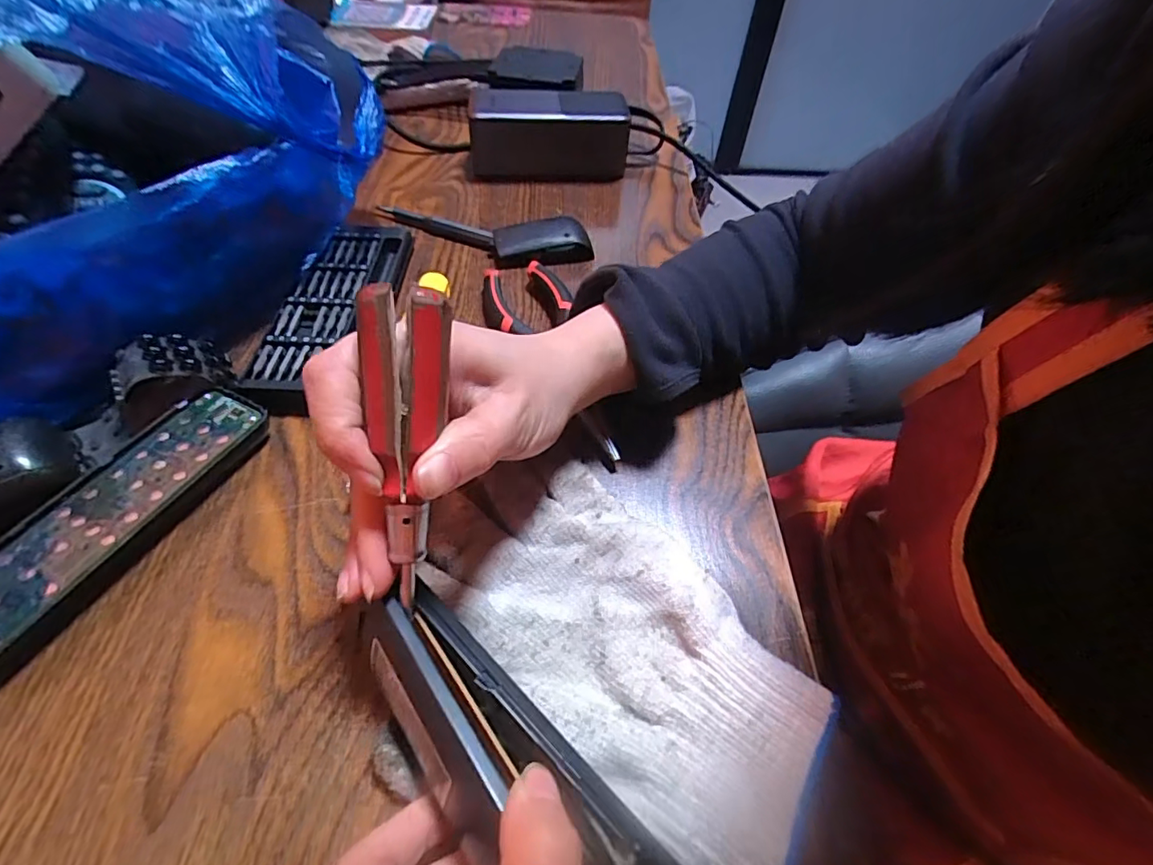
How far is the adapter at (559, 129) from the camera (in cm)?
45.1
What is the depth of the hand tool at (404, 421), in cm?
16.0
